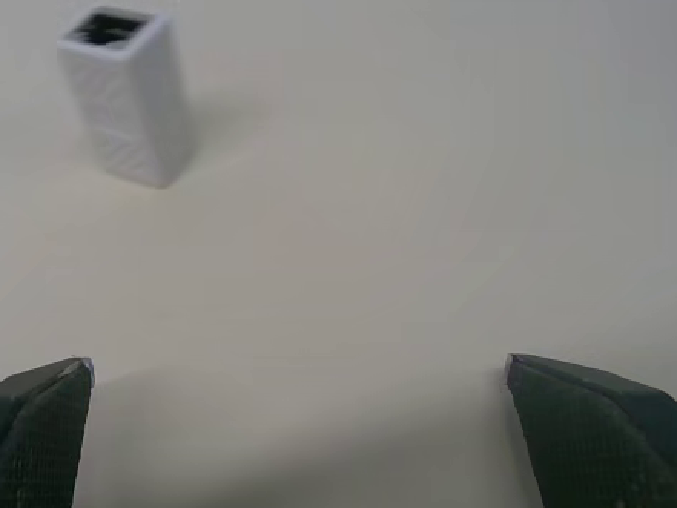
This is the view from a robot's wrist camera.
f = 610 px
* **grip width for the tiny white plastic coupler:** 2 cm
* **the tiny white plastic coupler real-world length:** 4 cm
